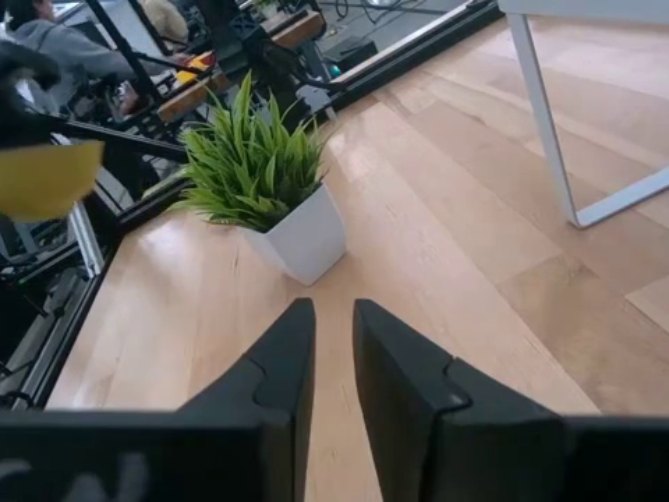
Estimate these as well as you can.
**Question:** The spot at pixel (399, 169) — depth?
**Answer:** 46.8 cm

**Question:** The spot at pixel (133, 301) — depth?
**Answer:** 52.7 cm

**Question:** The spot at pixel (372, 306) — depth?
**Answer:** 10.3 cm

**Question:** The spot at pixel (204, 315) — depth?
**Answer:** 42.5 cm

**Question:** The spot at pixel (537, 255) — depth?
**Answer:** 30.2 cm

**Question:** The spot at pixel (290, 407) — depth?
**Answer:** 5.8 cm

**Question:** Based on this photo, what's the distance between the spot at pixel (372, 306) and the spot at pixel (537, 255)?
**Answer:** 23.3 cm

